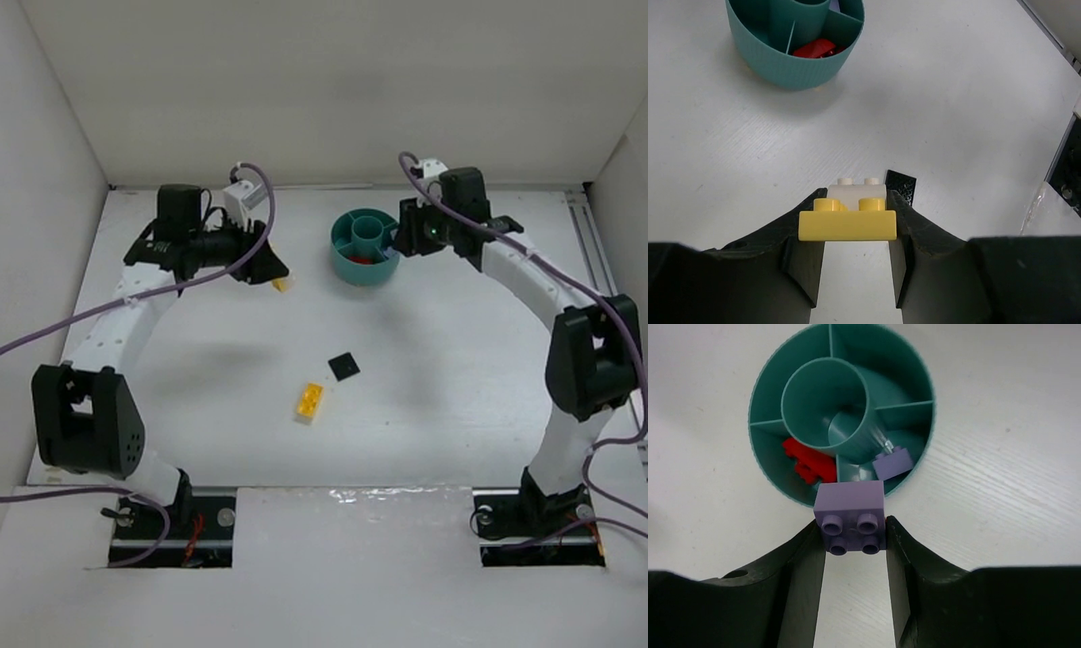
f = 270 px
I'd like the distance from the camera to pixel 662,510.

About 34.9 cm.

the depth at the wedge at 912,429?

25.7 cm, roughly.

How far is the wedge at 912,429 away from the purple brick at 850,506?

Close to 15.9 cm.

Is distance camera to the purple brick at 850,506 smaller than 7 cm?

no

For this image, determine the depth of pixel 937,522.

The camera is 27.5 cm from pixel 937,522.

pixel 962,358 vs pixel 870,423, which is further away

It would be pixel 962,358.

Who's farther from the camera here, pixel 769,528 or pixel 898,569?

Farther: pixel 769,528

